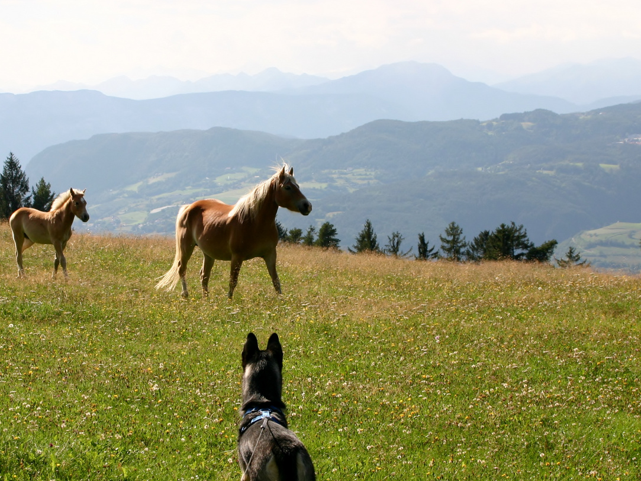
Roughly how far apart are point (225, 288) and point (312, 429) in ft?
35.3

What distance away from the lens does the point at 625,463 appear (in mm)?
8861

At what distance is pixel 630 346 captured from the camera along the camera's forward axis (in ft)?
47.9

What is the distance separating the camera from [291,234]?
70136mm

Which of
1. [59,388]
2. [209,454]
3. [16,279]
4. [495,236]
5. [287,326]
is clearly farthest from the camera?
[495,236]

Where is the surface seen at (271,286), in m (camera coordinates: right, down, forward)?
(-1.57, 1.48, 20.20)

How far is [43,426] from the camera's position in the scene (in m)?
8.40

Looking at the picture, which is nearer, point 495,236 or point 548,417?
point 548,417

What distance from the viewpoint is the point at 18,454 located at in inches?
293

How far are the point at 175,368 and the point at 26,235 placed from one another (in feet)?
39.7

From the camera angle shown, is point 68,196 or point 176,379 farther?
point 68,196

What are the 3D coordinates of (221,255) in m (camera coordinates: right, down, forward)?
(-2.92, 0.45, 18.38)

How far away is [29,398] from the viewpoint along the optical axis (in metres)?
9.38

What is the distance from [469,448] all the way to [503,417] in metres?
1.48

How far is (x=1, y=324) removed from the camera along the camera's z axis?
13603 mm

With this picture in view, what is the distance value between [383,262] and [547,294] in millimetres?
9194

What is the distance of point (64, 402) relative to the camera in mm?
9428

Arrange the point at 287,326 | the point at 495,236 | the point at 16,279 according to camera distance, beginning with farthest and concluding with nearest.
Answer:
1. the point at 495,236
2. the point at 16,279
3. the point at 287,326

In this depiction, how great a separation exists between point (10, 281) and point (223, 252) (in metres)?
6.37

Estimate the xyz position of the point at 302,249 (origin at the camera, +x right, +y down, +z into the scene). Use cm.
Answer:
(-96, 51, 3372)

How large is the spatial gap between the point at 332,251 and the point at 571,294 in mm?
15049

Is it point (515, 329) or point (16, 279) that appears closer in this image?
point (515, 329)

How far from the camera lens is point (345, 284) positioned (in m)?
21.9
